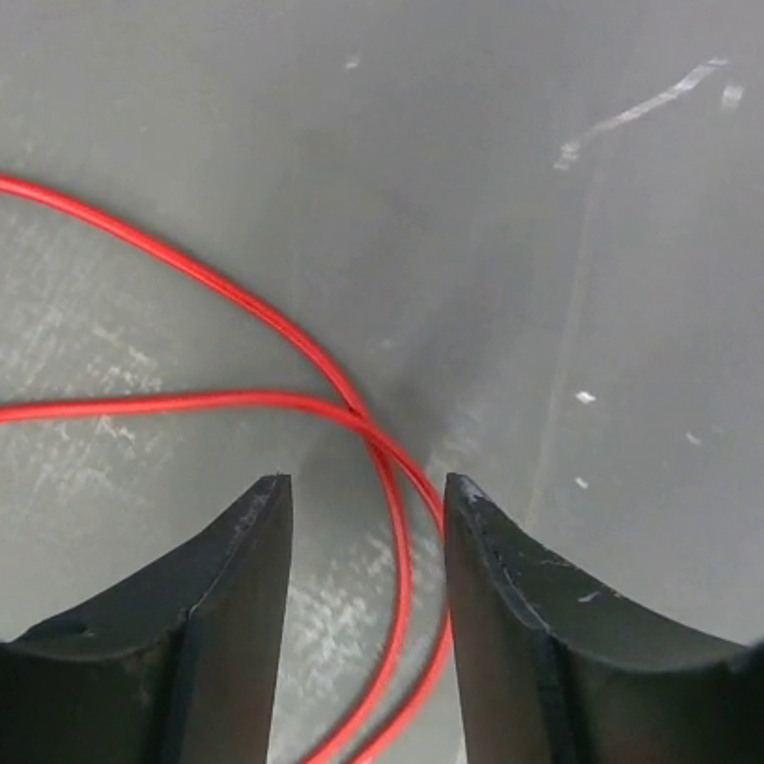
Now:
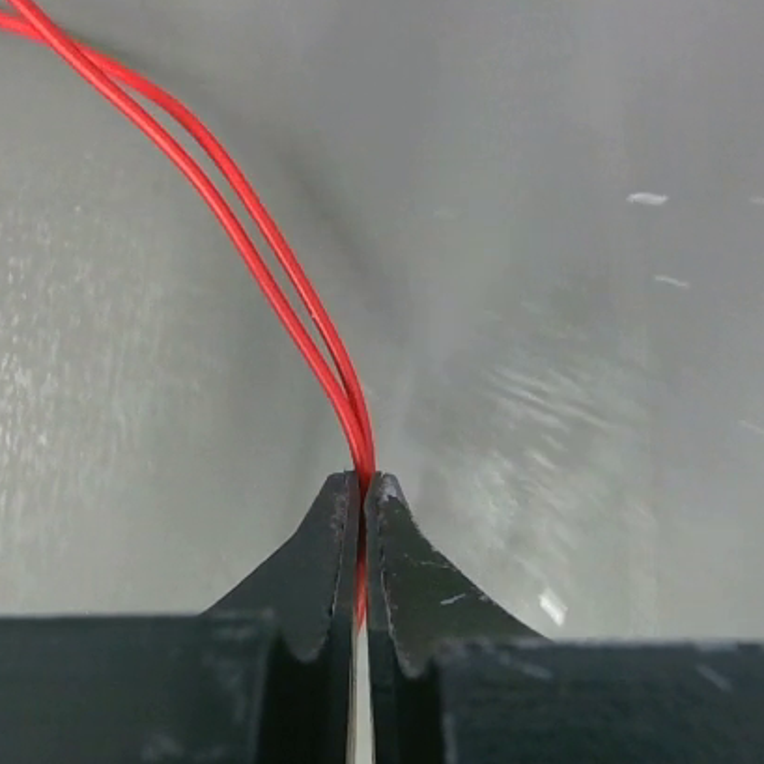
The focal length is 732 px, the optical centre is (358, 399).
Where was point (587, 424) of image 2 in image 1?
hidden
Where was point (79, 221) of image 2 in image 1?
out of view
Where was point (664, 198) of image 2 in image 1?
[605, 404]
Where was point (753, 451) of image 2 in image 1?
hidden
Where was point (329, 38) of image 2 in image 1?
[336, 128]
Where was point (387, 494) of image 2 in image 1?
on the gripper
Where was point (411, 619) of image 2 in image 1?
on the gripper
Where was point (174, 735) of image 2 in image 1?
on the gripper
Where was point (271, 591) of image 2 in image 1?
on the gripper
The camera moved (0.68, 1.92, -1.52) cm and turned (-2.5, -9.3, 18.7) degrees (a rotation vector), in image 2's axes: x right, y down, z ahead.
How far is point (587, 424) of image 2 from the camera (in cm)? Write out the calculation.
Same point in image 1: hidden, so can't triangulate
Estimated depth ~ 18.5 cm
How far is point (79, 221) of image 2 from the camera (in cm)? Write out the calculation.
Same point in image 1: out of view, so can't triangulate
Estimated depth ~ 16.8 cm
